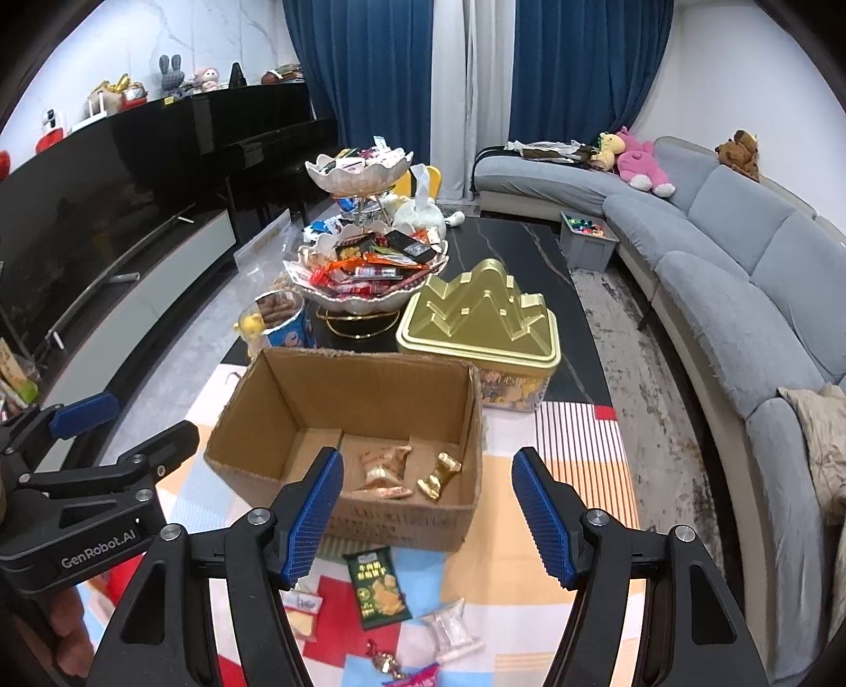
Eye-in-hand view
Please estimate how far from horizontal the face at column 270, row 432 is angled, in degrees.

Around 89 deg

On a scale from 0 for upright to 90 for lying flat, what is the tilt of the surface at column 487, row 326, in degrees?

Around 20 deg

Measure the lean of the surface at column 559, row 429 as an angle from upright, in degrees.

Around 90 deg

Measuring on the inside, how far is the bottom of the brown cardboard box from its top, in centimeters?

Around 14 cm

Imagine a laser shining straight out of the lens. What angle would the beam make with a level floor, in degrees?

Around 42 deg

